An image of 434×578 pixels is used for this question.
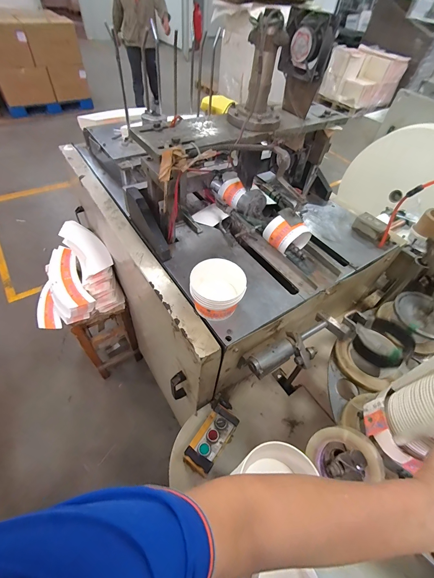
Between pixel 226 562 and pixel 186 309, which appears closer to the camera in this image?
pixel 226 562

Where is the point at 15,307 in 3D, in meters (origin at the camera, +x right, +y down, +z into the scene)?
(-1.246, 0.115, 1.688)

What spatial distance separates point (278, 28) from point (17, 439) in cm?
169.8

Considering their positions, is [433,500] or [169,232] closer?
[433,500]

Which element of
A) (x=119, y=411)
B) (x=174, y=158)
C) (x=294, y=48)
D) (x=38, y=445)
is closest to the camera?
(x=174, y=158)

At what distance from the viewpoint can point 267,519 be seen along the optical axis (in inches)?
10.81

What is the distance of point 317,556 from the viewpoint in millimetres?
275

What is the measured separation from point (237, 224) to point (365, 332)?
429 mm

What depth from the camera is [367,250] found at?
2.614ft

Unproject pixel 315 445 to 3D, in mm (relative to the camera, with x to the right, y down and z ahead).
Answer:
(176, 280, 488)

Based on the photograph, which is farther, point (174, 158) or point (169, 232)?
point (169, 232)

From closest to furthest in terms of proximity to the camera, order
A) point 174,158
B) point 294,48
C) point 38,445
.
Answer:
1. point 174,158
2. point 294,48
3. point 38,445

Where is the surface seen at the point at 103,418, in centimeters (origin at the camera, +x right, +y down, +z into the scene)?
(-57.4, 65.3, 138.3)

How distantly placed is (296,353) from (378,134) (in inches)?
92.77

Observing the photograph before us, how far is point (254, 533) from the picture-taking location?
26.6 cm

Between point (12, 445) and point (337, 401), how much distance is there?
1.360m

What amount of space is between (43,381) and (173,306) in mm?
1222

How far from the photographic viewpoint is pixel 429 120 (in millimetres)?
1964

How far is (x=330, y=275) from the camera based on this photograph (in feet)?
2.367

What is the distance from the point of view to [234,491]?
11.35 inches

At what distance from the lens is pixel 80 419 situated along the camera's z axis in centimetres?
135.7

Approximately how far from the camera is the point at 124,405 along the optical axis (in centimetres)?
143.8

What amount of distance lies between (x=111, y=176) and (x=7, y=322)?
1.265m
